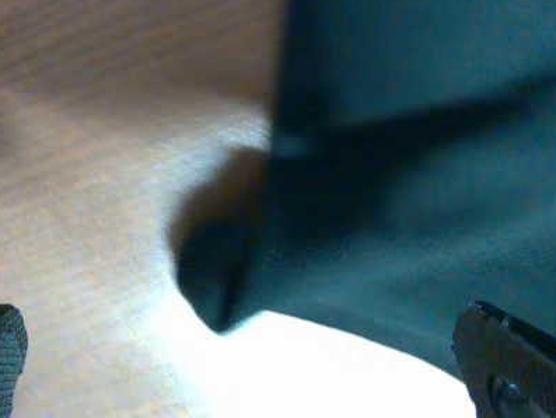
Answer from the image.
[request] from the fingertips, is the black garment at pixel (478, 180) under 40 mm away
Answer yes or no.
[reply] no
